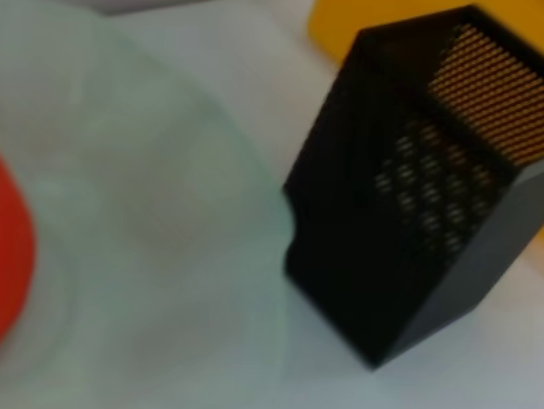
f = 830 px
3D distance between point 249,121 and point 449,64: 109 millimetres
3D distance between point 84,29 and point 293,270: 129 millimetres
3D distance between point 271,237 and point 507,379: 125 millimetres
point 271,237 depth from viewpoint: 290 millimetres
